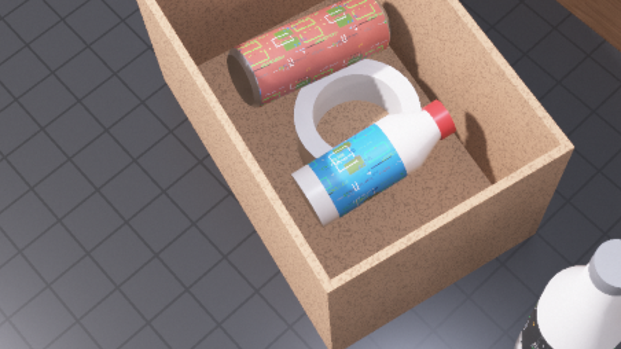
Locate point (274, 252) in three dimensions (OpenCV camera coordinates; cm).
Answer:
(-2.9, 6.3, 81.6)

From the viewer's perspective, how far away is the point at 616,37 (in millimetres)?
1371

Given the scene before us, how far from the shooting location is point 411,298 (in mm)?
796

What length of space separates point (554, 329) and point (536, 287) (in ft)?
0.525

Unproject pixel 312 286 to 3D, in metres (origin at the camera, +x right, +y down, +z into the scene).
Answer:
(0.002, 0.078, 0.705)

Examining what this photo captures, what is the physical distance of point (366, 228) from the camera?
0.850 metres

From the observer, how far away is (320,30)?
2.662ft

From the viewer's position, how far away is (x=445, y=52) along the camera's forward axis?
0.801 metres

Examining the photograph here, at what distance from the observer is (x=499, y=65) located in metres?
0.718

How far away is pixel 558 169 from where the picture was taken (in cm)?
71.6

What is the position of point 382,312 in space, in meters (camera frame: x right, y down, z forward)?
(0.056, 0.107, 0.781)

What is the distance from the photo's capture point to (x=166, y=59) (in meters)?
0.821

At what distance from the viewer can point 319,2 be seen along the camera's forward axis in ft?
3.090
